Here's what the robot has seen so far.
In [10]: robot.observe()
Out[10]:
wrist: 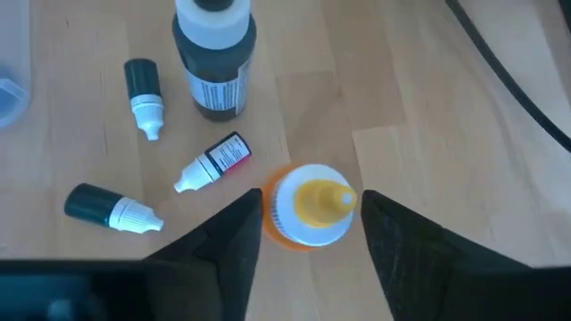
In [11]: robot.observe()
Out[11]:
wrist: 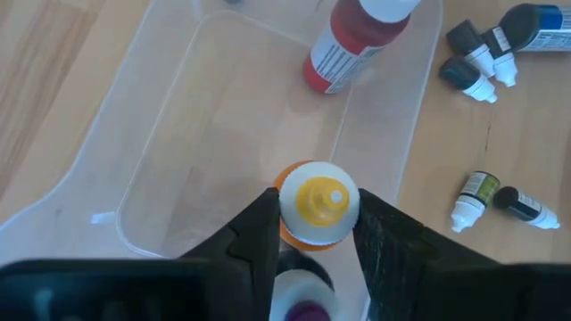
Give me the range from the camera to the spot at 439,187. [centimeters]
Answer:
21.8 centimetres
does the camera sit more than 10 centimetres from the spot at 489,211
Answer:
yes
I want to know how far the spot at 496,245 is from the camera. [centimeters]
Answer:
22.0 centimetres
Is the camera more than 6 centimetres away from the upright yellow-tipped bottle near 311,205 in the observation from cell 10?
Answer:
yes
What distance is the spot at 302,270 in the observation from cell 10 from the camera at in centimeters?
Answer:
18.1 centimetres
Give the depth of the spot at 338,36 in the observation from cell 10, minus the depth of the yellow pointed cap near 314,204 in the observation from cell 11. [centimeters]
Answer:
13.0 centimetres
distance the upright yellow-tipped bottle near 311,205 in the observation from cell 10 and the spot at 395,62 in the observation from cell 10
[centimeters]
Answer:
18.2 centimetres
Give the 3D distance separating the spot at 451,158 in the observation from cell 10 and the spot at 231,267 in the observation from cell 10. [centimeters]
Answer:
20.5 centimetres
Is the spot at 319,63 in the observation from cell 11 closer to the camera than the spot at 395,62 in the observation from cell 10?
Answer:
yes
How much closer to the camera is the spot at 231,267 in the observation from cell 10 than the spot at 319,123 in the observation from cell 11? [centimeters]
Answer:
13.7 centimetres
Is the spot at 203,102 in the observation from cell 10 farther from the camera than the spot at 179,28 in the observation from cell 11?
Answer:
no
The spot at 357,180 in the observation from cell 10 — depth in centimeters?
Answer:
20.0 centimetres
